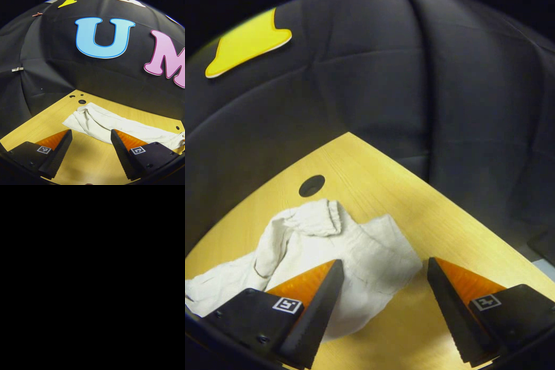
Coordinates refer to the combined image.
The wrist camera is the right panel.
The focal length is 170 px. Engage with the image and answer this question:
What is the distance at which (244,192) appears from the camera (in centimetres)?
35.0

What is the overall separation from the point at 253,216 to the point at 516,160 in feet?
2.026

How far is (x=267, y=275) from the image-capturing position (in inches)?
5.45

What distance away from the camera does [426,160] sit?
1.588 feet

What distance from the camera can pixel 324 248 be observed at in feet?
0.525

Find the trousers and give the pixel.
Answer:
[336, 255]

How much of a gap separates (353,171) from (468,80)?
1.040 feet

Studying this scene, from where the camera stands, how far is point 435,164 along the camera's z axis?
47.1 cm

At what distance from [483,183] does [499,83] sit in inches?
12.28

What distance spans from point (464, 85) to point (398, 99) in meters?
0.159

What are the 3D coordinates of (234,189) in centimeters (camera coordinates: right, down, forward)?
(-33.6, 0.8, 32.2)

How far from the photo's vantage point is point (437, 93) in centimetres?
31.5

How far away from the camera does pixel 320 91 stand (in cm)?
29.4

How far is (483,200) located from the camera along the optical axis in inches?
17.33

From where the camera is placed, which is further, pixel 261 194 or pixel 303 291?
pixel 261 194

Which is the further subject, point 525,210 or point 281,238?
point 525,210

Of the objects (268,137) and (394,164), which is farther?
(268,137)

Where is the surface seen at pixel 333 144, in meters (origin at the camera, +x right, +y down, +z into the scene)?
(-0.084, -0.106, 0.378)
